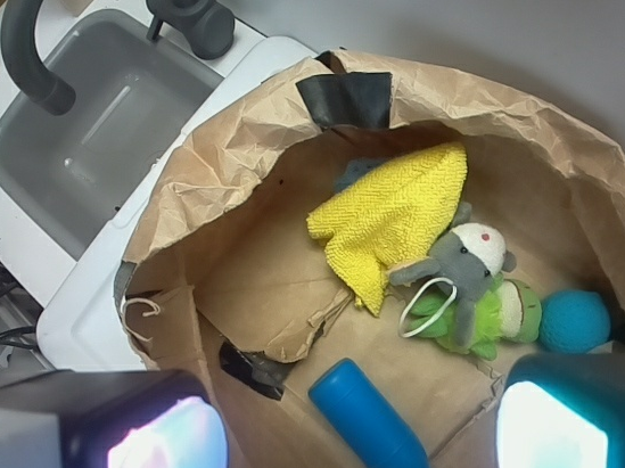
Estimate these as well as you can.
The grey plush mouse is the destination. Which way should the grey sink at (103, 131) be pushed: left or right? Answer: right
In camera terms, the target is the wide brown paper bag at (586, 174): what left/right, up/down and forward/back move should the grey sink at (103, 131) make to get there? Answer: right: 35.4 cm; down: 9.5 cm; back: 21.0 cm
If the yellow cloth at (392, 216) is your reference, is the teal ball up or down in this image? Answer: down
